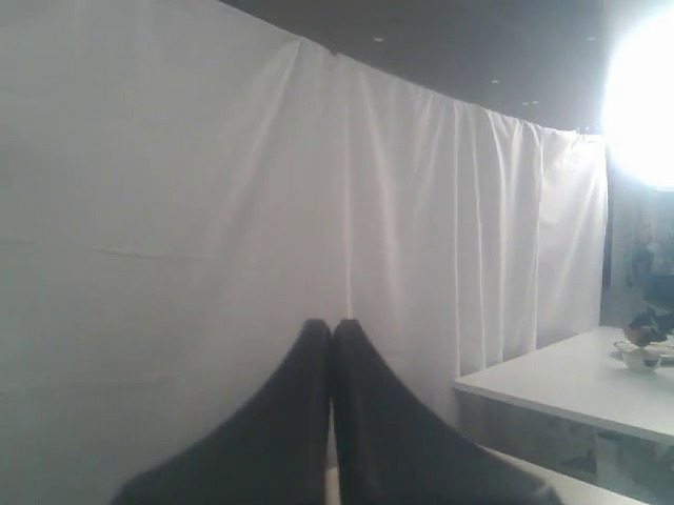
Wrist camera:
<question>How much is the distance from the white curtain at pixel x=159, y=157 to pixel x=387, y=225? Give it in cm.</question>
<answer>79.0</answer>
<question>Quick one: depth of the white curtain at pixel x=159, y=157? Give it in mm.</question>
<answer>1061</answer>
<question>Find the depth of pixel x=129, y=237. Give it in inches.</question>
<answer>39.8</answer>
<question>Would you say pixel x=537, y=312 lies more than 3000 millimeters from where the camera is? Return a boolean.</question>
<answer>False</answer>
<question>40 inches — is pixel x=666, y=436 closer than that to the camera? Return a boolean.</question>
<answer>False</answer>
